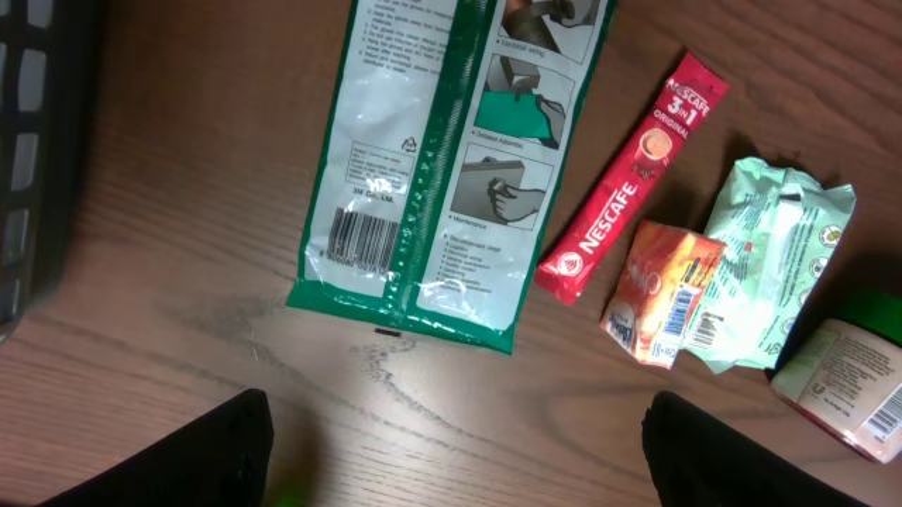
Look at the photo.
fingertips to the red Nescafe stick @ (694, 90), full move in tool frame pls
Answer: It's 0.135 meters to the right, 0.042 meters up and 0.201 meters forward.
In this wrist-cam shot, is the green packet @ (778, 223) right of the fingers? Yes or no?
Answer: Yes
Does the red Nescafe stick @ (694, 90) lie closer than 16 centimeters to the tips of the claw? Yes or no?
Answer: No
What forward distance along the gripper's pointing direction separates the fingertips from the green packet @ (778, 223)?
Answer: 0.175 meters ahead.
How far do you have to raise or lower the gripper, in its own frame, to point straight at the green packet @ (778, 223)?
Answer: The up/down move of the end effector in its own frame that lines it up with the green packet @ (778, 223) is 0.028 meters down.
